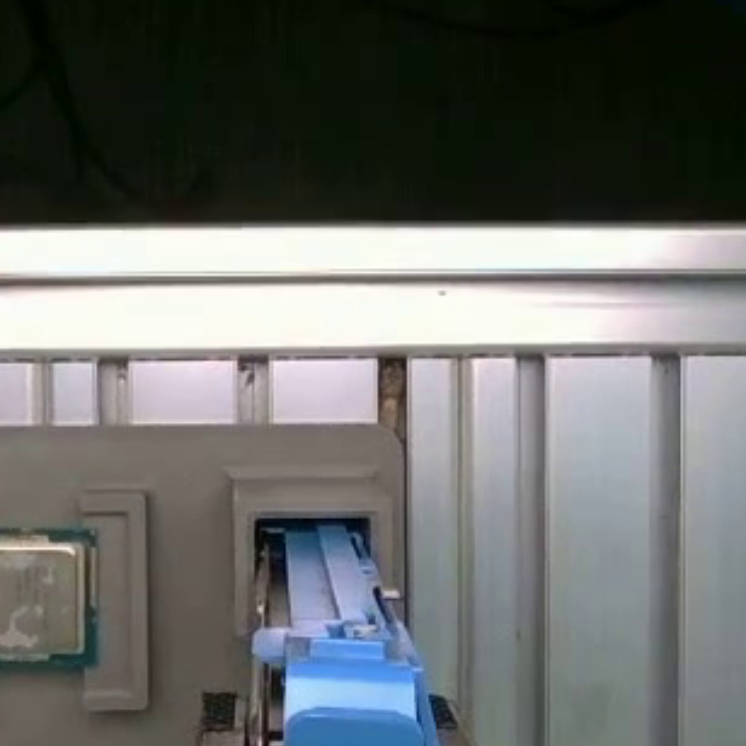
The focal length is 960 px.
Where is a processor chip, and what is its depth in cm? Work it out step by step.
Position in the image: (25, 582)
Edges: (26, 531), (26, 664)
Size in pixels = 664 - 531 = 133 px
True size ~ 3.6 cm
Depth = focal length * true size / size in pixels = 960 * 3.6 / 133 = 26.0 cm
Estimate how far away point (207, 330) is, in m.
0.274
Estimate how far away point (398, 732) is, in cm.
12.3
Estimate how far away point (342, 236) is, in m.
0.274
